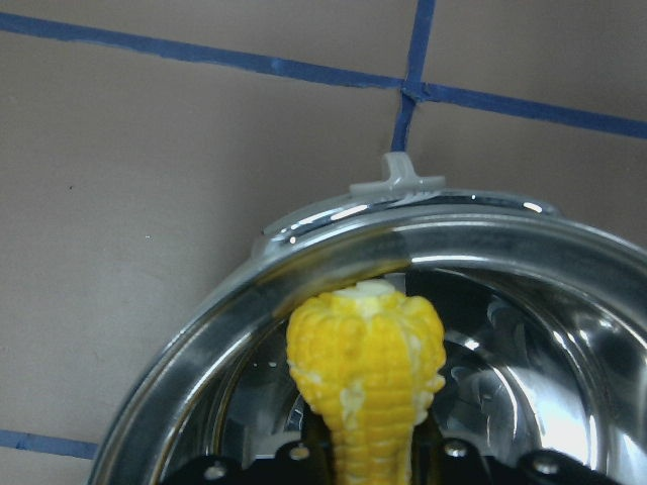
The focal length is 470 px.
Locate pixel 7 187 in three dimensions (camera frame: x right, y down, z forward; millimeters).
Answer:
(-181, -31, 263)

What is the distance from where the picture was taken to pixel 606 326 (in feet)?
0.556

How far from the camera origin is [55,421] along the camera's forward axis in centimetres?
27.2

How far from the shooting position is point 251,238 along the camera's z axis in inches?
10.56

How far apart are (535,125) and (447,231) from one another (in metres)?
0.159

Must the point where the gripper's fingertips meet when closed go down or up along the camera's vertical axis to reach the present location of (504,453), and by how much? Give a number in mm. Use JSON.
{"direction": "down", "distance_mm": 48}

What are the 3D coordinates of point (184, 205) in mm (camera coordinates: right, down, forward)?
(-82, -21, 266)

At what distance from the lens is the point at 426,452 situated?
4.77 inches

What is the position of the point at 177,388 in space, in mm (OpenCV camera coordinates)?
(-46, 45, 144)

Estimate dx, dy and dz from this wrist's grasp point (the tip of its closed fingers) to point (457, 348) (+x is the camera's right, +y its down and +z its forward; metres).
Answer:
(0.053, -0.005, 0.073)

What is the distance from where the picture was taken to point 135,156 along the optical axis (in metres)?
0.264

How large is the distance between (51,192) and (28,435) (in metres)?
0.143

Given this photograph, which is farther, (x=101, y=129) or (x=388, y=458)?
(x=101, y=129)

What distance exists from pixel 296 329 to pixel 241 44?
18.8cm

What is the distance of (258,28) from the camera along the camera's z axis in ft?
0.855

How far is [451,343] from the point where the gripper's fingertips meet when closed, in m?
0.080

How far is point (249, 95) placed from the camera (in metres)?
0.263

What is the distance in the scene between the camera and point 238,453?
211 mm

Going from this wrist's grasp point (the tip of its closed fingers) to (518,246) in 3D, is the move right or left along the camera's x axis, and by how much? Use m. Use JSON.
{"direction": "right", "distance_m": 0.049}

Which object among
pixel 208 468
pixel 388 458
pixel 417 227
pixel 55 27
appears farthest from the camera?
pixel 55 27

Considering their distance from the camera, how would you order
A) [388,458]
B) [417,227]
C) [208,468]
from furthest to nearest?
[417,227], [388,458], [208,468]

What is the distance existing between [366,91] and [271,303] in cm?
16.3

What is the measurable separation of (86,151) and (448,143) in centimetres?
20.5

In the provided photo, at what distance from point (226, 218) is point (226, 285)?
0.129 meters

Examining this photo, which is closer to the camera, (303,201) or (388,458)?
(388,458)

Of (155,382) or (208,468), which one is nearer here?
(208,468)

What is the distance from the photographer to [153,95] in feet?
0.859
